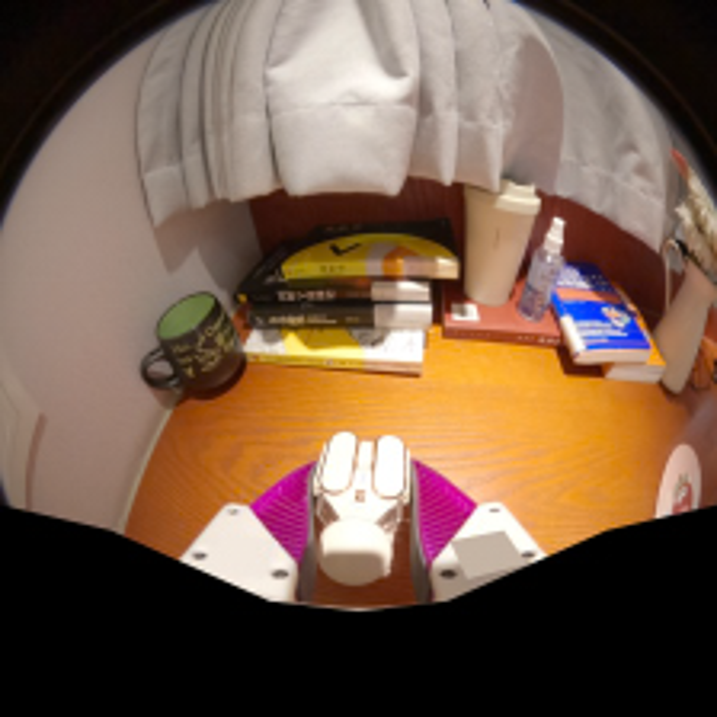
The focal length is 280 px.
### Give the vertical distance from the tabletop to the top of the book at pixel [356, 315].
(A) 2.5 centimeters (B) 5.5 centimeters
B

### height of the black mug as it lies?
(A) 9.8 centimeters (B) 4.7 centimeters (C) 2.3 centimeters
A

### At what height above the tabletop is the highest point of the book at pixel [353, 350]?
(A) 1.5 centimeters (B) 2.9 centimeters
B

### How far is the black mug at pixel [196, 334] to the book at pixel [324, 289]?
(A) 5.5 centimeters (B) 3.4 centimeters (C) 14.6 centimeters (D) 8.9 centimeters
C

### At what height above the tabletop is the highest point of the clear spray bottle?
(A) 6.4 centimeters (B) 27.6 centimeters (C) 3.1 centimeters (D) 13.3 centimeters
D

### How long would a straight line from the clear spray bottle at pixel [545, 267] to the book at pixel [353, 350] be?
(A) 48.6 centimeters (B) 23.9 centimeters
B

